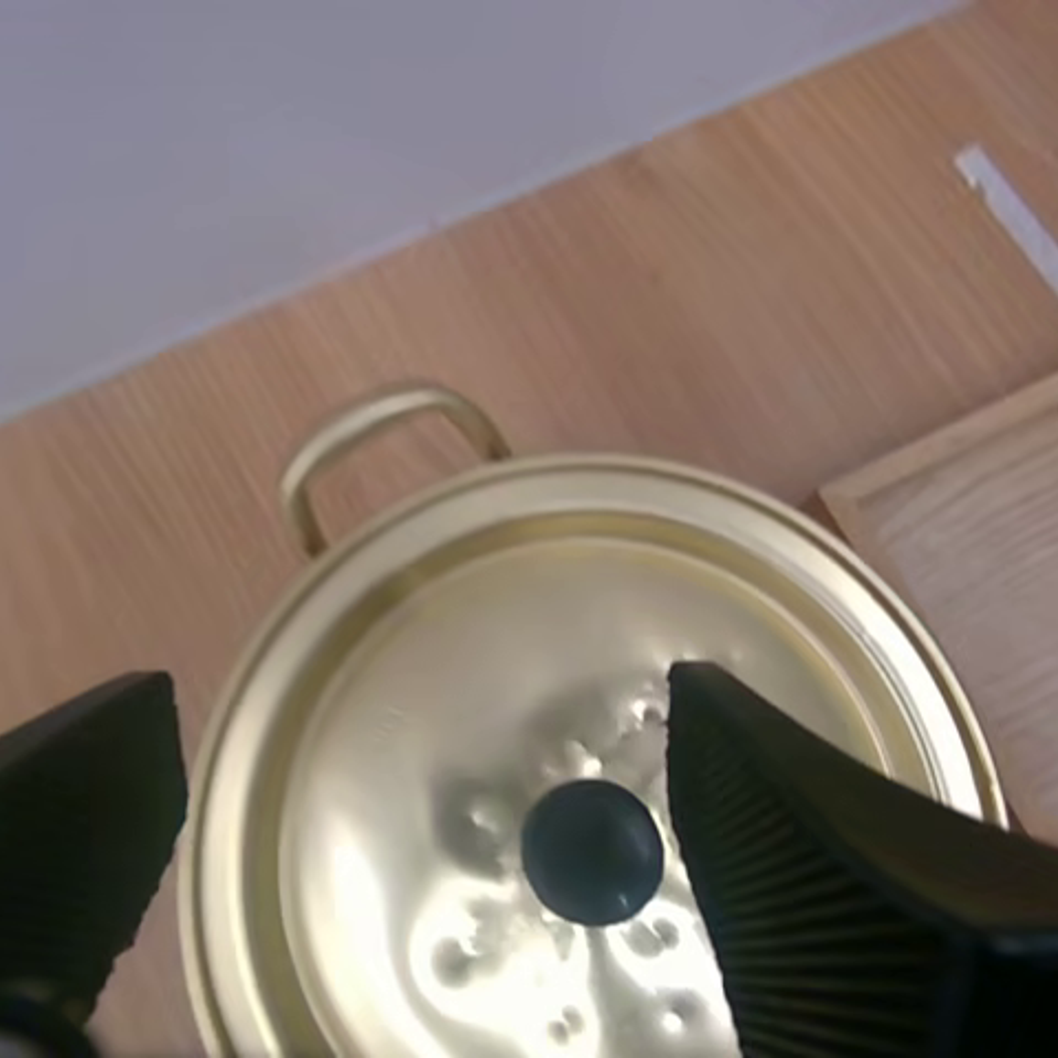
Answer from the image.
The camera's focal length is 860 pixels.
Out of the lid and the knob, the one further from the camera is the lid.
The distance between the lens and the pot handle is 190 millimetres.
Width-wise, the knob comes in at 26 millimetres.
